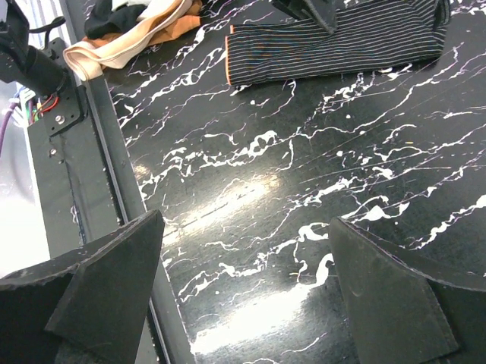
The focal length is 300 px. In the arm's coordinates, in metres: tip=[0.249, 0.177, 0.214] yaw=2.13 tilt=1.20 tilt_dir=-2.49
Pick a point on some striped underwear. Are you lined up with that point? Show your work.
Striped underwear: at (380, 33)
Going straight down, the gripper lands at: (289, 256)
Error right in the picture ≈ 0.131 m
Error up in the picture ≈ 0.264 m
Picture right, in the arm's axes = (cos(yaw), sin(yaw)) = (cos(2.13), sin(2.13)) = (-0.531, 0.848)
Picture up, in the arm's axes = (-sin(yaw), cos(yaw)) = (-0.848, -0.531)
Move = error right · picture right + error up · picture up = 0.131 · (-0.531, 0.848) + 0.264 · (-0.848, -0.531) = (-0.293, -0.029) m
New position = tip + move = (0.249, 0.177) + (-0.293, -0.029) = (-0.044, 0.148) m
Length of the move = √((-0.293)² + (-0.029)²) = 0.294 m
Lined up (within 0.02 m)? 0.294 ≥ 0.02, so no
